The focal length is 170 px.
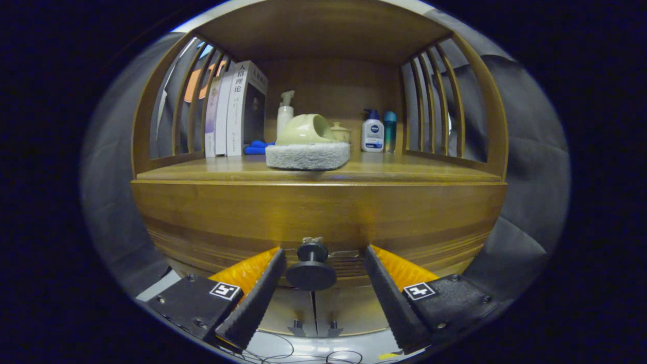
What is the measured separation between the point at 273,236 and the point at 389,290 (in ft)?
0.360

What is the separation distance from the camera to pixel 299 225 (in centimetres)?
13.6

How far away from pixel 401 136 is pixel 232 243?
22.16 inches

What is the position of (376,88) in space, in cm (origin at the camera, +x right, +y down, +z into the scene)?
(19.1, -40.0, 49.7)

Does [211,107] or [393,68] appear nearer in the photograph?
[211,107]

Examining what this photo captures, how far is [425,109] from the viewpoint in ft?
1.097

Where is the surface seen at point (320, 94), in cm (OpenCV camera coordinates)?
(-1.3, -35.0, 50.6)

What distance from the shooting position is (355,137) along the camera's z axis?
549mm

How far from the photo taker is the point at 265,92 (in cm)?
41.1

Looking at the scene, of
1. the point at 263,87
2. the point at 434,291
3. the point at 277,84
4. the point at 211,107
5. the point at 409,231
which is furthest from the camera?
the point at 277,84

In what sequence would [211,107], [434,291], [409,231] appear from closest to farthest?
[434,291], [409,231], [211,107]

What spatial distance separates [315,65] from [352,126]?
1.033 ft

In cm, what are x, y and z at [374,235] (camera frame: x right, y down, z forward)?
(4.7, 5.6, 14.0)

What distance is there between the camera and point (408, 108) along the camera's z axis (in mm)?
403

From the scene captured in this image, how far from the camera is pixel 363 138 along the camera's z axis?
1.700 feet

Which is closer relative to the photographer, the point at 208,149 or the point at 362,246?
the point at 362,246

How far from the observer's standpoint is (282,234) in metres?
0.138

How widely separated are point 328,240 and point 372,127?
46.3cm

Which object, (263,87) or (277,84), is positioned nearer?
(263,87)

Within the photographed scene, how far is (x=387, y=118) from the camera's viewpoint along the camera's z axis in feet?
1.602

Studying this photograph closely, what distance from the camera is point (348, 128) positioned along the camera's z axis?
0.542 meters

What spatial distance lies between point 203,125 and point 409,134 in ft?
1.864

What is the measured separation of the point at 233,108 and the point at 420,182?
0.379 m
